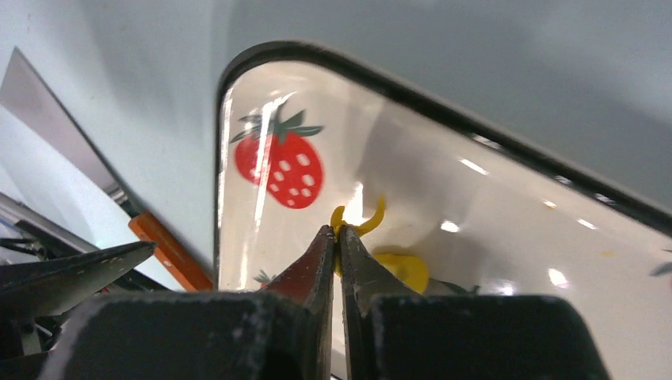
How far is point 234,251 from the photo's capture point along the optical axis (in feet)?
0.789

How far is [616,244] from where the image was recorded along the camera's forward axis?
12.6 centimetres

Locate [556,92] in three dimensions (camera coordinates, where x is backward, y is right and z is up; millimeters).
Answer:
(-105, 68, 31)

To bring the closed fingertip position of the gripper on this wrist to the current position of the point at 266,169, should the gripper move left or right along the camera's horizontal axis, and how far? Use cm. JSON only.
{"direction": "left", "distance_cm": 3.7}

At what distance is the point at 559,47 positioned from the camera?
98 mm

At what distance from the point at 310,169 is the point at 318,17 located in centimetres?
6.9

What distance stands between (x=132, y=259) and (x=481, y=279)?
0.186 meters

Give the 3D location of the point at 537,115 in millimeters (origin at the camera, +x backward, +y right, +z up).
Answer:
(-112, 66, 25)

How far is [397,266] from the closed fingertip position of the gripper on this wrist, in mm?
48

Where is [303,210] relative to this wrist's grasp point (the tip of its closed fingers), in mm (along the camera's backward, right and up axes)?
(-38, -19, 7)

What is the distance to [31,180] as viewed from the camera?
1.104ft

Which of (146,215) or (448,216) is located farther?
(146,215)

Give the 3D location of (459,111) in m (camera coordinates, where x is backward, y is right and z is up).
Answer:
(-0.121, 0.043, 0.029)

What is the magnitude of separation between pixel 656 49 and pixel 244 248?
22.7 cm

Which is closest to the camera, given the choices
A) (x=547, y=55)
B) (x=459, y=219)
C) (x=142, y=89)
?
(x=547, y=55)

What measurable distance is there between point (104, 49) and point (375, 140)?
5.93 inches

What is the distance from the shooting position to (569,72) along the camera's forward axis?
0.100 metres

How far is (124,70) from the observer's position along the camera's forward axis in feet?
0.588

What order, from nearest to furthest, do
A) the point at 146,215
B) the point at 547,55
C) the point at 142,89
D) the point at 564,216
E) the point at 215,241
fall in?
the point at 547,55 → the point at 564,216 → the point at 142,89 → the point at 215,241 → the point at 146,215

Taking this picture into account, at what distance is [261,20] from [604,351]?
216 millimetres

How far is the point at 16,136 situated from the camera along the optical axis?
0.285m

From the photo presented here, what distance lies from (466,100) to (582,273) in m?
0.090

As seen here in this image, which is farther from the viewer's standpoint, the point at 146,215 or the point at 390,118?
the point at 146,215

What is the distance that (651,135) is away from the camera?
0.102 m

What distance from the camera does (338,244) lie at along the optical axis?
0.124 m

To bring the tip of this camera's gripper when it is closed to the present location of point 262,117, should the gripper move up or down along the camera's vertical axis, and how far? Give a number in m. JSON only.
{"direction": "up", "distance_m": 0.050}

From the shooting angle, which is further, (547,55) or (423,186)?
(423,186)
